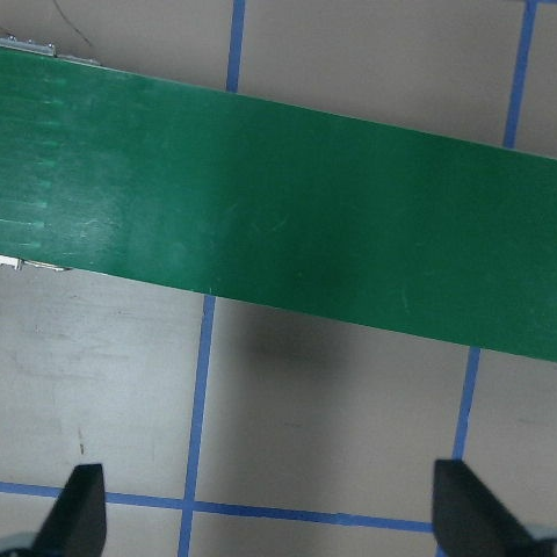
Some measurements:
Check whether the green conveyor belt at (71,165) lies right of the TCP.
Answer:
No
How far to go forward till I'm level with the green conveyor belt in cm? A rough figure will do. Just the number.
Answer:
25
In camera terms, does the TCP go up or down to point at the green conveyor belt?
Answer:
up
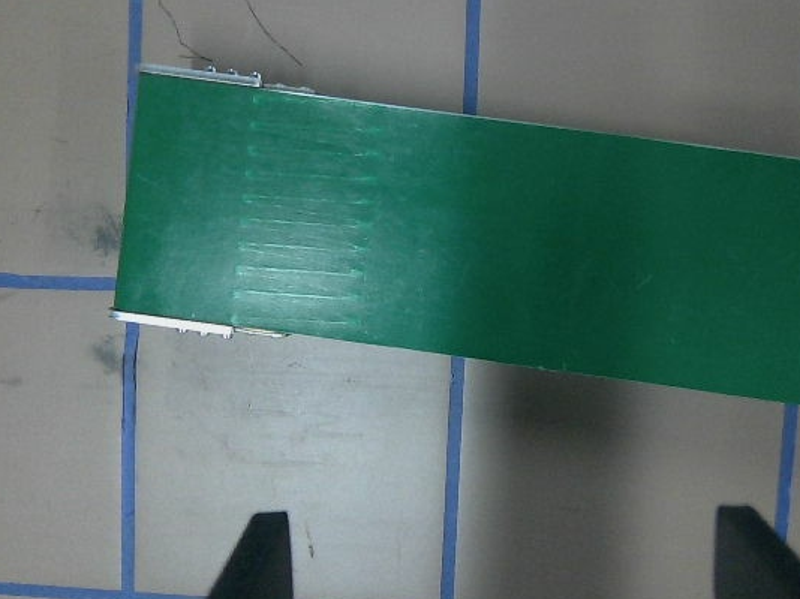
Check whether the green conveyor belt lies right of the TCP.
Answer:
Yes
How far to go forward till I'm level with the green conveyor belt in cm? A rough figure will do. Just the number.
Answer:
27
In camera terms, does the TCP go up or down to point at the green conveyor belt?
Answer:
up
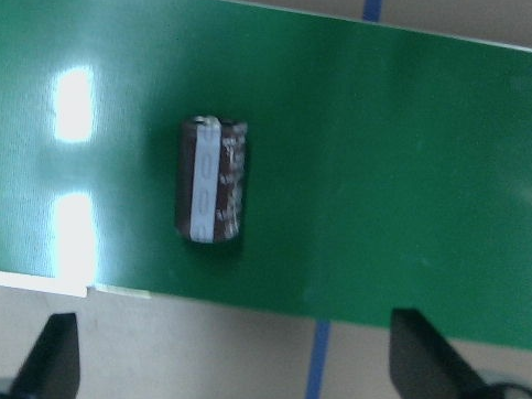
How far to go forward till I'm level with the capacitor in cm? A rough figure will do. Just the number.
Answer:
8
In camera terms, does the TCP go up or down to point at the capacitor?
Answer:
up
